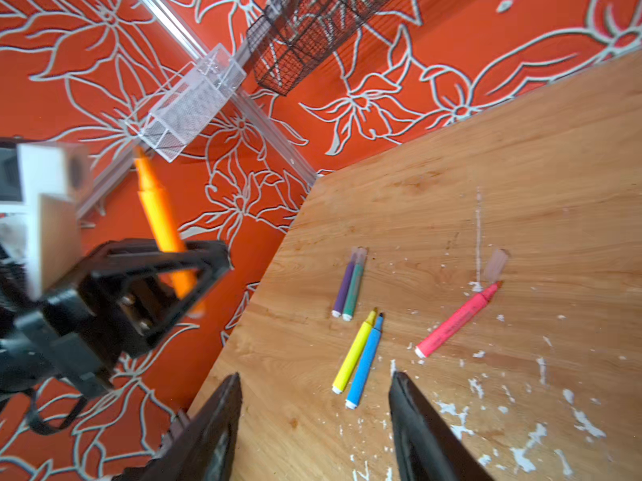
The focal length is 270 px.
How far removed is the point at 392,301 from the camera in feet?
1.351

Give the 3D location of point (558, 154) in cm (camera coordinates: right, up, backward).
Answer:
(31.9, 10.8, -36.5)

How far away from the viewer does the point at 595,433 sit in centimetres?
21.2

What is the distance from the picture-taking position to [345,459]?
0.326 m

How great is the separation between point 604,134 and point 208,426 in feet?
1.631

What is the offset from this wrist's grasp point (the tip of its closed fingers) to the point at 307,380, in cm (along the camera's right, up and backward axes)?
(-2.0, -16.1, -34.0)

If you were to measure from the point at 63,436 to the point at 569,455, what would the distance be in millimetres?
788

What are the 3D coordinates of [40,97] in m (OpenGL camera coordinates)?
(-0.576, 0.276, -0.533)

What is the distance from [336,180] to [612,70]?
0.567 m

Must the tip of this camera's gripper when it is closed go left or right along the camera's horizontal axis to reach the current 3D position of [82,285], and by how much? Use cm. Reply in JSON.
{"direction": "left", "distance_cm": 13.9}

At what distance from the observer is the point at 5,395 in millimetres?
176

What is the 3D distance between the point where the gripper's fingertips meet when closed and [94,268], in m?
0.163

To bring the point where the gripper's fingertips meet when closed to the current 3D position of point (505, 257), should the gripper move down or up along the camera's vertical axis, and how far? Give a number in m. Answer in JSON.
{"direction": "up", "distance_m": 0.029}

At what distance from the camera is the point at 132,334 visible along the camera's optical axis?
0.182 meters

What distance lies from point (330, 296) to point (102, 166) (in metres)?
0.574

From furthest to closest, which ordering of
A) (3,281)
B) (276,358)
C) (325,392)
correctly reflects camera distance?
(276,358) > (325,392) > (3,281)

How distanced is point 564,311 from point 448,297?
11.3cm

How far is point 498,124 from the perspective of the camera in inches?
18.75

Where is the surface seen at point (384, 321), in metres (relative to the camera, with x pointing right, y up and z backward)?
(0.093, -0.111, -0.400)

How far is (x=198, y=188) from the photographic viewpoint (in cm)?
72.5

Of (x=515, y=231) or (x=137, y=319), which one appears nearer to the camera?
(x=137, y=319)

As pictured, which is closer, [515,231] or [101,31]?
[515,231]

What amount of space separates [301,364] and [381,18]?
0.619m

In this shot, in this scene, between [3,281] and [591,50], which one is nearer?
[3,281]

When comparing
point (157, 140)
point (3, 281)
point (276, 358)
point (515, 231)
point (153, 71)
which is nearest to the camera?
point (3, 281)

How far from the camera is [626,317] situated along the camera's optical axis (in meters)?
0.236

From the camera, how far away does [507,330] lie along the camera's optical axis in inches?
11.36
